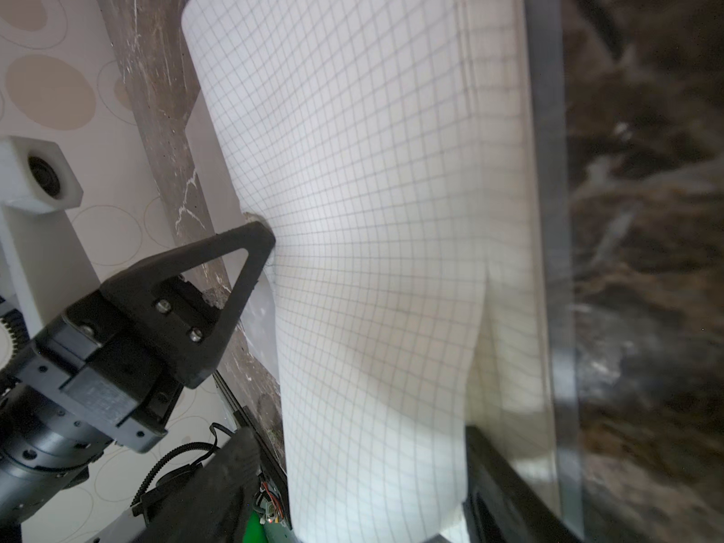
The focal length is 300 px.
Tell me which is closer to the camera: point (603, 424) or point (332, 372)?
point (603, 424)

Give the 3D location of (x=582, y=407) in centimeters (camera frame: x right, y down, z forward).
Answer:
(5.0, 2.9, 7.1)

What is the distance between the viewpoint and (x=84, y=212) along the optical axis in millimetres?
532

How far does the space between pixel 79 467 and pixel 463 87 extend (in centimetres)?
24.5

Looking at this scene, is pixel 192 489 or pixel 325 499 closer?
pixel 192 489

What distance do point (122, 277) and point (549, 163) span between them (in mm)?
176

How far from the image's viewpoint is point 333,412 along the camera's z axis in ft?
0.386

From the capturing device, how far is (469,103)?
0.223 ft

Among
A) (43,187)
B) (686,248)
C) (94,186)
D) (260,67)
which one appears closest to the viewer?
(686,248)

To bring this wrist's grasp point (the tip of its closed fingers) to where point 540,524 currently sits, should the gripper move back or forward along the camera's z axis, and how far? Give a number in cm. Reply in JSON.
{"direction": "back", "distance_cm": 3.5}

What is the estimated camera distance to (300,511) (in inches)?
5.10

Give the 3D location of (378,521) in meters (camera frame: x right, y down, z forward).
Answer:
(0.006, 0.078, 0.102)

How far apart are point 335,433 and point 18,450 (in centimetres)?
16.3

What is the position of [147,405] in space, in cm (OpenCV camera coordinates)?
(-10.2, 5.9, 14.2)

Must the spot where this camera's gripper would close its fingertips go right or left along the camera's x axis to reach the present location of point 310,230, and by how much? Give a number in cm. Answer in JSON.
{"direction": "left", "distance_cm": 2.2}

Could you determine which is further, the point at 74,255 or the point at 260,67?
the point at 74,255

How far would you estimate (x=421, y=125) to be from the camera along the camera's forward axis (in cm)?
7.7

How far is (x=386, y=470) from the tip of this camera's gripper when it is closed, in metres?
0.013

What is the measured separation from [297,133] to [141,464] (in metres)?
0.809

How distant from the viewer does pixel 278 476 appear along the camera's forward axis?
0.402 metres

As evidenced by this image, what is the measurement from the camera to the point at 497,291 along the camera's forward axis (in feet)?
0.252

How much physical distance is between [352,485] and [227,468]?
0.169 ft

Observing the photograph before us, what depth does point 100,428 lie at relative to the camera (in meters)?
0.129

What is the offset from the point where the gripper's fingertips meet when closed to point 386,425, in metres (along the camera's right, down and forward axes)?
(0.009, -0.004, 0.003)

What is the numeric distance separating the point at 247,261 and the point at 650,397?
164 millimetres

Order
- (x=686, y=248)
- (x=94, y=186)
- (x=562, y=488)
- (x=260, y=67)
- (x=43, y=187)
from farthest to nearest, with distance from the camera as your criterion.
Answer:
(x=94, y=186)
(x=43, y=187)
(x=260, y=67)
(x=562, y=488)
(x=686, y=248)

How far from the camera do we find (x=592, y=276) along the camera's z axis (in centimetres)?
6.2
